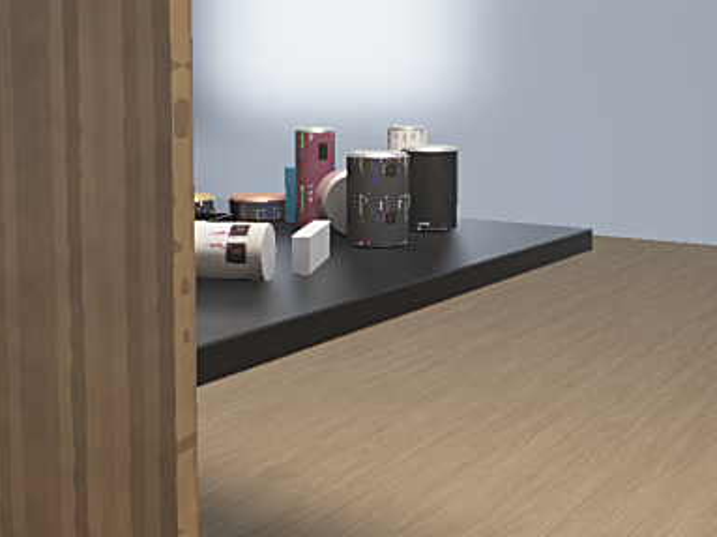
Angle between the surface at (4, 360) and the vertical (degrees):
0 deg
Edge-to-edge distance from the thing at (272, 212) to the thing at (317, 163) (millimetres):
61 millimetres
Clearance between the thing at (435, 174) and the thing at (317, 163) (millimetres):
86 millimetres
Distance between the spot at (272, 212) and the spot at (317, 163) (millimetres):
133 millimetres
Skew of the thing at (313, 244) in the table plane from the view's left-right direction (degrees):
82 deg
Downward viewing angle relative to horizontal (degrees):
10 deg
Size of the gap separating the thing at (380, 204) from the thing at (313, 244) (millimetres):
63 millimetres
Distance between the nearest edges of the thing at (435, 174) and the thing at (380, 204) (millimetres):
76 millimetres
